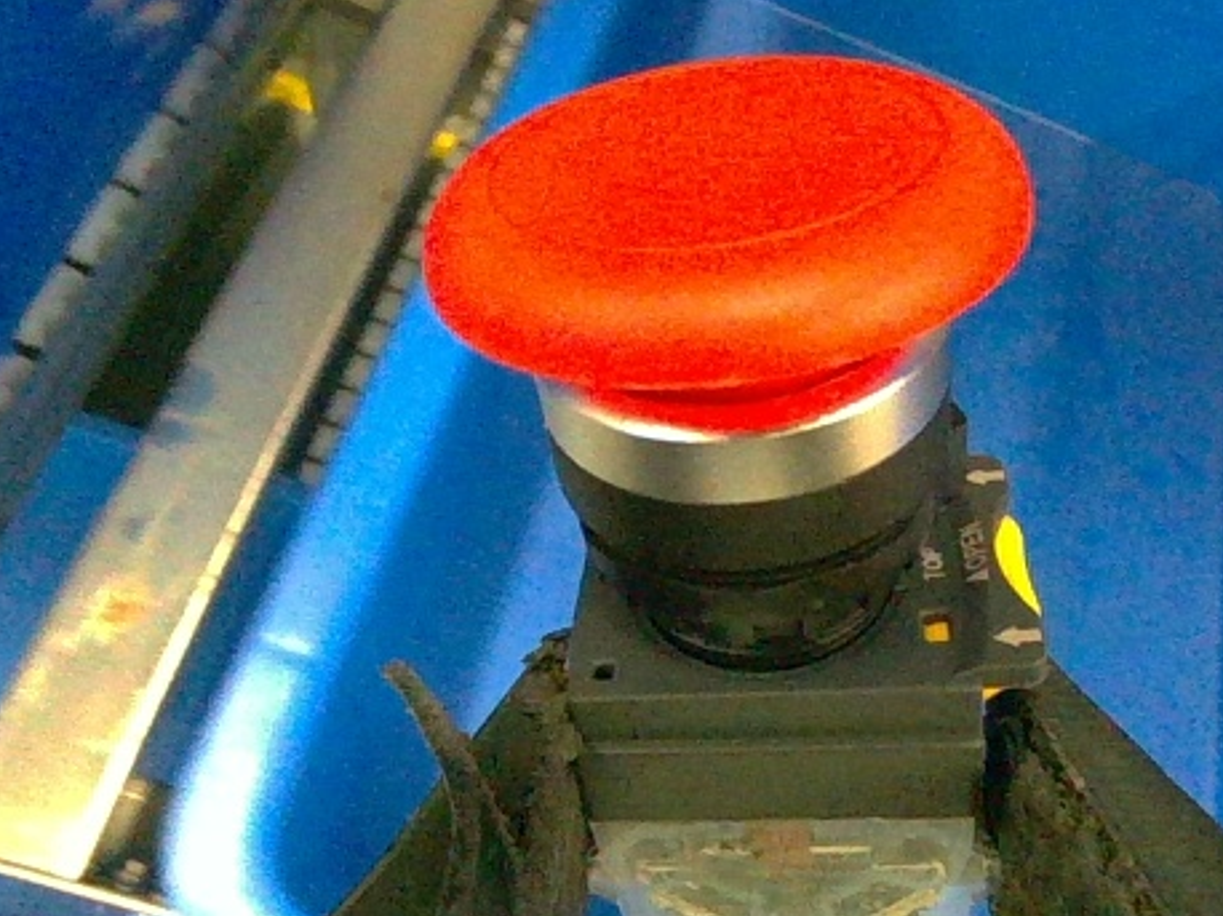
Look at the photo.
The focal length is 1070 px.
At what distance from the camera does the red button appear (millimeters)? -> 64 millimeters.
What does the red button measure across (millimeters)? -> 39 millimeters.
